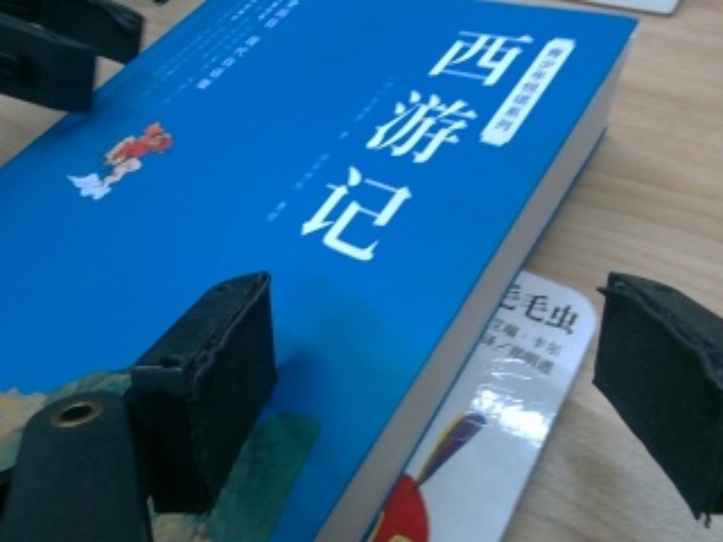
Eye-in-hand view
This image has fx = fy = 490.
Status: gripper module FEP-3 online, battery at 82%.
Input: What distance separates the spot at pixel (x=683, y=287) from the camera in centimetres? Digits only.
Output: 13.6
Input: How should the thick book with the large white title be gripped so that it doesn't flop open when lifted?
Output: Clamp both covers firmly together near the spine and keep the book level as you lift it.
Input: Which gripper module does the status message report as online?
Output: FEP-3
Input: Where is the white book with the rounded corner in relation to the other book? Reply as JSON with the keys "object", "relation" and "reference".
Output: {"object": "white book", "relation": "under", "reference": "blue book"}
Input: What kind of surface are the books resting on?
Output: A light wood-grain tabletop
